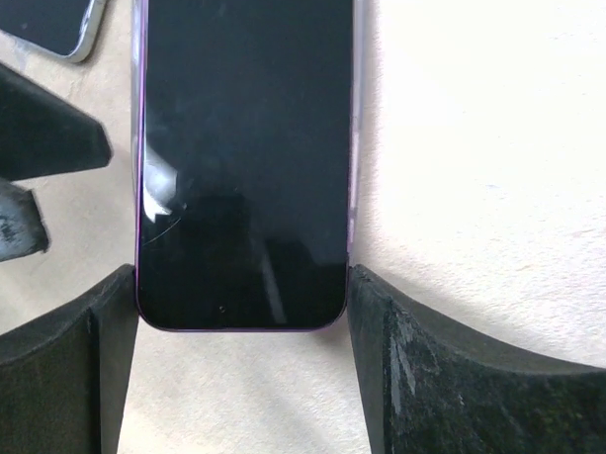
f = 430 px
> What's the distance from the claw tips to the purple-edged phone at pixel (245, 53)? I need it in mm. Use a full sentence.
The Euclidean distance from the gripper fingertips to the purple-edged phone is 73 mm.
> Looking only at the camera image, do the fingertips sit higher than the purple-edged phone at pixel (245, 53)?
No.
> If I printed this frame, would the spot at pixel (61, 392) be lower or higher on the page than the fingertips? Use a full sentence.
In the frame, the spot at pixel (61, 392) appears lower than the fingertips.
